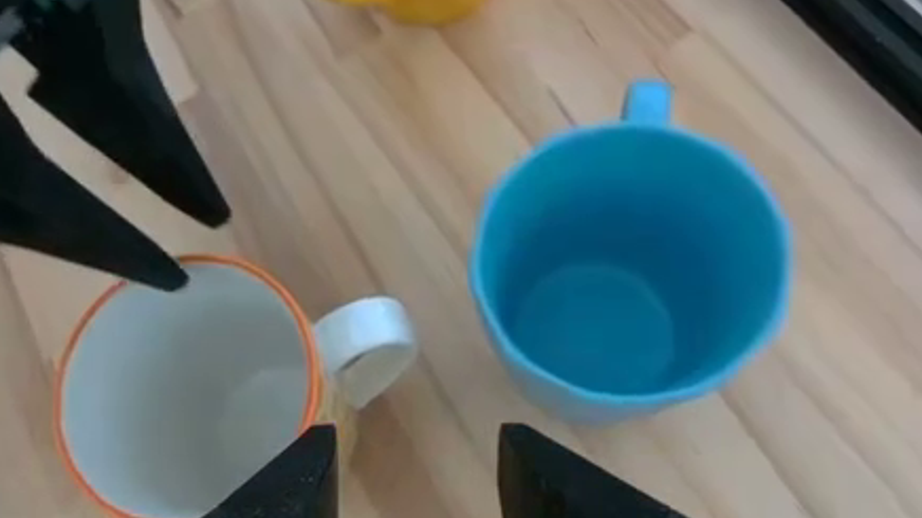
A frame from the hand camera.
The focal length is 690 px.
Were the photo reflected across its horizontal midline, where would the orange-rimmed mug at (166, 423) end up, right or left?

left

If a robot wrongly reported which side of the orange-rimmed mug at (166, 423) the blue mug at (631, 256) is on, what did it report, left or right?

left

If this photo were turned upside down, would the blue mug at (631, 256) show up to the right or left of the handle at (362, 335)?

left

